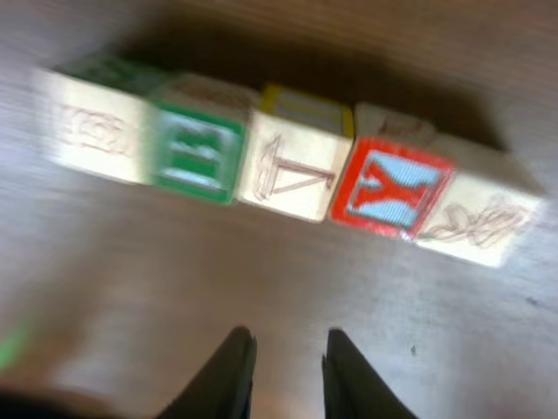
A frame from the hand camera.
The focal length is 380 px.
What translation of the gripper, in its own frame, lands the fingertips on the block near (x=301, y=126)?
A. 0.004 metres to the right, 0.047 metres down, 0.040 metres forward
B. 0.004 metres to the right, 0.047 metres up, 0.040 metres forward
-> B
